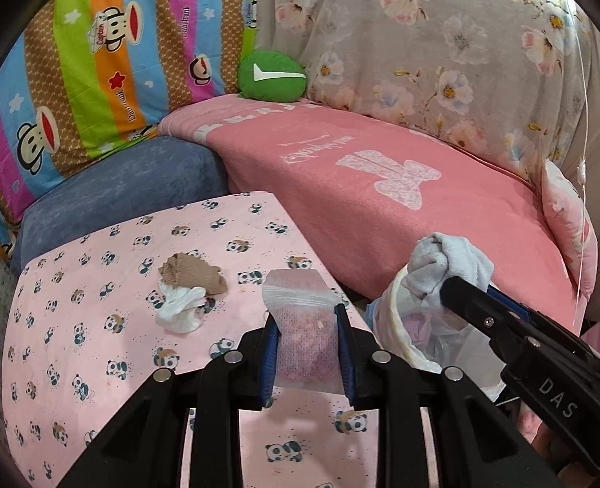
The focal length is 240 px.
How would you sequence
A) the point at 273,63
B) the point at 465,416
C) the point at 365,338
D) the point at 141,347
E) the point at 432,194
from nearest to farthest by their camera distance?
the point at 465,416
the point at 365,338
the point at 141,347
the point at 432,194
the point at 273,63

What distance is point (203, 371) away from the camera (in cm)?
6.9

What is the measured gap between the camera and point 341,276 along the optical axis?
554 millimetres

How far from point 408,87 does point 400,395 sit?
106.1 cm

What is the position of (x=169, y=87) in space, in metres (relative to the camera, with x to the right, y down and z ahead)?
(-0.534, -0.632, 0.722)

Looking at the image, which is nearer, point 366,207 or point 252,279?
point 252,279

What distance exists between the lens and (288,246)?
1.250 feet

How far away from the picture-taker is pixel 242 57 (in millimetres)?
922

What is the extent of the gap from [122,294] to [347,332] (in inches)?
13.39

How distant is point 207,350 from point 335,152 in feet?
1.705

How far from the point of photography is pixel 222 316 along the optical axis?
28.0 cm

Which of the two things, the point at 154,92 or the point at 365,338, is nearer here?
the point at 365,338

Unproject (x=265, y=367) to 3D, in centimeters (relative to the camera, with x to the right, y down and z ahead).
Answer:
(-1.3, 4.3, 7.6)

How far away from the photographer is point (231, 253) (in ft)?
1.184

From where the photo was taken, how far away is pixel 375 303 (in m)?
0.374

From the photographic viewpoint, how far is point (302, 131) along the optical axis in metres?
0.687

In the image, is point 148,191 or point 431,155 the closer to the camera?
point 148,191

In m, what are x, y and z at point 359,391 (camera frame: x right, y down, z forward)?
(0.018, 0.046, 0.063)

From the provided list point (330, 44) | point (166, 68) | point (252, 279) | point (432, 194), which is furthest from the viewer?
point (330, 44)

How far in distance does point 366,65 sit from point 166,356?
1.152 meters

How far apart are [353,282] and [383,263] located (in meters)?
0.099

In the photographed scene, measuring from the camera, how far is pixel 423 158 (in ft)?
2.060

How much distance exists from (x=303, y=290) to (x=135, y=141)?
1.026 meters
